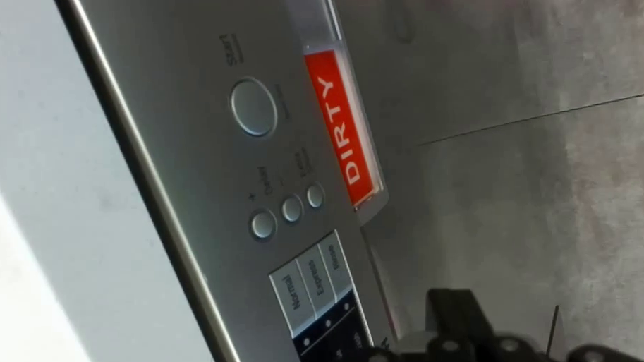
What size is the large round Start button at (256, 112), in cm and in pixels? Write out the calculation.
Real size ≈ 2.2 cm
Endpoints: (240, 80), (267, 134)
Apparent size = √((267 − 240)² + (134 − 80)²) = 60 px
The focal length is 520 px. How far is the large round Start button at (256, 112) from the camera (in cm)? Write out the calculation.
Distance from the camera = focal length × real size / apparent size = 520 × 2.2 / 60 = 19.1 cm
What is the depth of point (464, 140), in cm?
91.3
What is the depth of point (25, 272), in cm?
13.3
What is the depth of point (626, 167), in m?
0.85
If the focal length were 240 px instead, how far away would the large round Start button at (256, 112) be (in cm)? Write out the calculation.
Distance from the camera = focal length × real size / apparent size = 240 × 2.2 / 60 = 8.8 cm
